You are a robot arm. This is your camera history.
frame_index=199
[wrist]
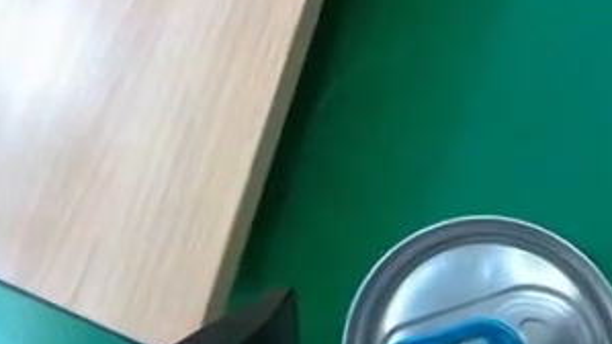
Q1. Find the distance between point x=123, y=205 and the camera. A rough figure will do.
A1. 260 millimetres

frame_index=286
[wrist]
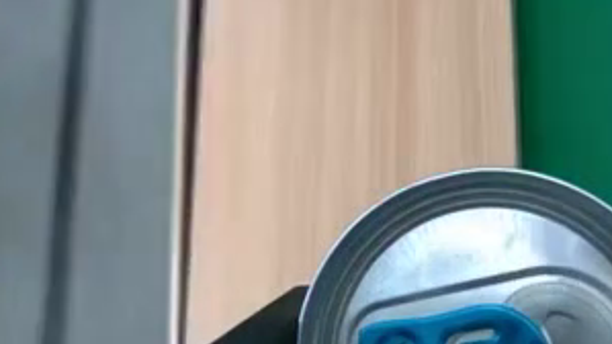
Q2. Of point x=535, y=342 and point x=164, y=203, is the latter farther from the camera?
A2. Yes

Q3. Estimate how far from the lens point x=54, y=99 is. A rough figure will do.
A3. 1836 millimetres

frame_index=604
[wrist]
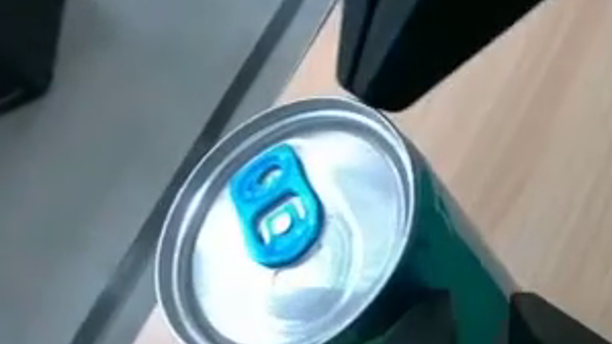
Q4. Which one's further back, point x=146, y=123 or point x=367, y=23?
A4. Point x=146, y=123

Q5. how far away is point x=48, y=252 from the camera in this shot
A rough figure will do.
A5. 1862 millimetres

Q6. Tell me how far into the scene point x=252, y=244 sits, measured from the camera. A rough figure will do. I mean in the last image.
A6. 113 millimetres

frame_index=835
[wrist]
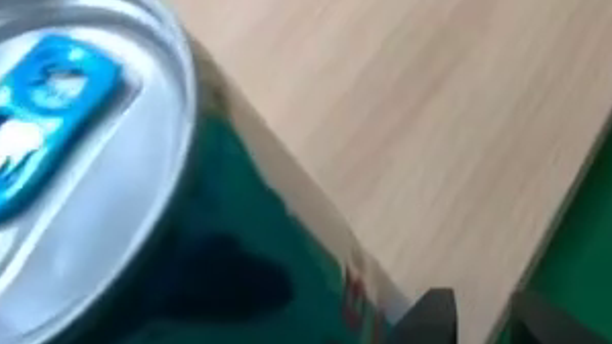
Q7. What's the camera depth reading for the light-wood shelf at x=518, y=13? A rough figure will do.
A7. 226 millimetres

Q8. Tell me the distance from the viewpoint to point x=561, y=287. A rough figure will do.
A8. 221 millimetres

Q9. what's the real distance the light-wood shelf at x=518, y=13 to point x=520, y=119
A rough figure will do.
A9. 44 millimetres

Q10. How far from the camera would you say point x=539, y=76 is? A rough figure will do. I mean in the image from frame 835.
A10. 211 millimetres

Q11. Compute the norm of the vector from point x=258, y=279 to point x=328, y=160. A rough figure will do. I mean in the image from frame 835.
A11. 141 millimetres

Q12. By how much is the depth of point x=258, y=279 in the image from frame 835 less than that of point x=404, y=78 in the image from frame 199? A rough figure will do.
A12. 182 millimetres

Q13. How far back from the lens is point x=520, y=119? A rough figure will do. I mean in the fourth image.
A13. 207 millimetres

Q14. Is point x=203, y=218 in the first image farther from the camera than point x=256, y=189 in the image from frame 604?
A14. Yes

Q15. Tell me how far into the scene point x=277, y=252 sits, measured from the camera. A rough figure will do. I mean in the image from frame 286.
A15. 375 millimetres

